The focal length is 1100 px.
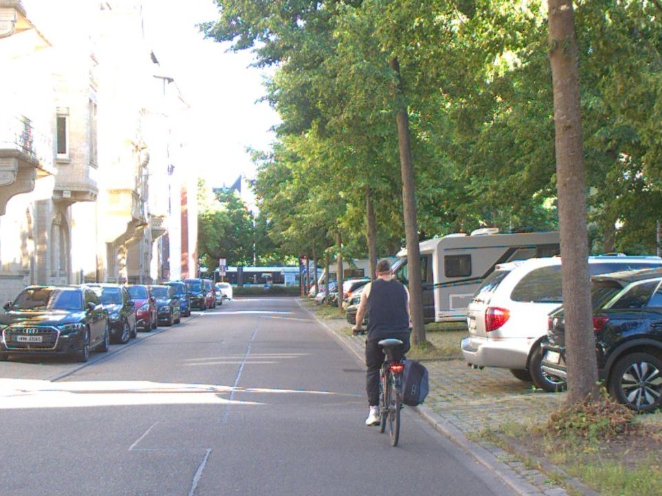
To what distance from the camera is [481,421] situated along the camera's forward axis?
11.8 metres

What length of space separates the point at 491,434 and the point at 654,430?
5.64 feet

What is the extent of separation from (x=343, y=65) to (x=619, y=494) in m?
13.2

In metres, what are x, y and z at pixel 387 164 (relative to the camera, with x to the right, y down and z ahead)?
(1.83, -2.57, 36.02)

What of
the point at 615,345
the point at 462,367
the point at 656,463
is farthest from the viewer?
the point at 462,367

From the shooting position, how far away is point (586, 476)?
8.10 m

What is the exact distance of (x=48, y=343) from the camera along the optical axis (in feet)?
70.3

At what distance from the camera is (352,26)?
18.7 meters

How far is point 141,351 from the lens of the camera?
81.1ft

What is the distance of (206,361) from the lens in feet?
69.2

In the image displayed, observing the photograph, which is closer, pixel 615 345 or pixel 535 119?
pixel 615 345

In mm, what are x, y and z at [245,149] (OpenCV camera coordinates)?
(-3650, -4007, 47162)

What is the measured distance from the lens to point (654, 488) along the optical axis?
24.2 feet

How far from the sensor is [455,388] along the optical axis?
15584 mm

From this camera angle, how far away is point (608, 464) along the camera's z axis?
8.22 meters

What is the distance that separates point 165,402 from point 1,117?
1858 centimetres

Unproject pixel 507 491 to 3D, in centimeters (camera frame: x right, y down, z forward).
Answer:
(128, 169, 804)

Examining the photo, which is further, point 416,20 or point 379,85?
point 379,85

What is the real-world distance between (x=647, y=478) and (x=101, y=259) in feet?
136

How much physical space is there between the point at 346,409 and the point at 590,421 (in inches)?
164

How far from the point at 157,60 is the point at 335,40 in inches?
1939

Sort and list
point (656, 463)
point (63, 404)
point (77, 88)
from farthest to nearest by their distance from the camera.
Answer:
point (77, 88) → point (63, 404) → point (656, 463)

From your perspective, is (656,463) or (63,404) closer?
(656,463)
